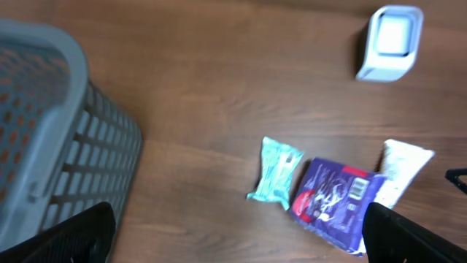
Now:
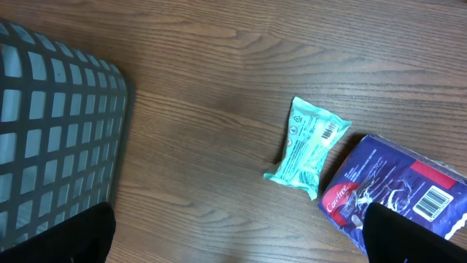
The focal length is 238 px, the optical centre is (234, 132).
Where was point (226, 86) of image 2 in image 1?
[215, 134]
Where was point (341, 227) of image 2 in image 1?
[308, 223]
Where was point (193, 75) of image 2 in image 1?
[190, 127]
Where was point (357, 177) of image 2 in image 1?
[313, 184]
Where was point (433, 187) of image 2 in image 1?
[357, 178]
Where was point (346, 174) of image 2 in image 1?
[306, 185]
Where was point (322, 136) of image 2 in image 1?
[286, 161]
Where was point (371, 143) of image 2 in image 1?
[318, 161]
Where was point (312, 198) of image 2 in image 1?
[285, 208]
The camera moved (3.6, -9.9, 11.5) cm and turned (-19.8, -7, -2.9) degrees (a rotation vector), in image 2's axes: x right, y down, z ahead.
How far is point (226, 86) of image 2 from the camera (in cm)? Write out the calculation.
Same point in image 1: (215, 134)
Lens distortion: small
With the camera's turn undone = (215, 134) rotated by (19.8, 7, 2.9) degrees = (246, 48)
Disparity in y = 48 - 86 = -38 px
Pixels from centre = 48 - 132 = -84 px
Depth = (focal length * move down - pixels from centre * move ahead) / disparity = (238 * (-9.9) - (-84) * 11.5) / (-38) = (-2356.2 - (-966)) / (-38) = -1390.2 / (-38) = 36.6 cm
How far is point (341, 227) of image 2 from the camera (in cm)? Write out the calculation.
Same point in image 1: (308, 223)
Lens distortion: small
With the camera's turn undone = (308, 223) rotated by (19.8, 7, 2.9) degrees = (332, 143)
Disparity in y = 143 - 227 = -84 px
Pixels from centre = 143 - 132 = 11 px
Depth = (focal length * move down - pixels from centre * move ahead) / disparity = (238 * (-9.9) - 11 * 11.5) / (-84) = (-2356.2 - 126.5) / (-84) = -2482.7 / (-84) = 29.6 cm
